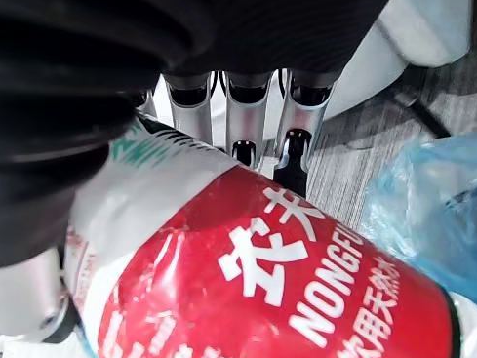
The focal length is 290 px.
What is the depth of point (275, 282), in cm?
6.9
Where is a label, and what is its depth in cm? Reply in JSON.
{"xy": [255, 297], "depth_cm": 6.7}
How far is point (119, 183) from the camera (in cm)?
8.1
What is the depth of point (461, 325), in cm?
6.9
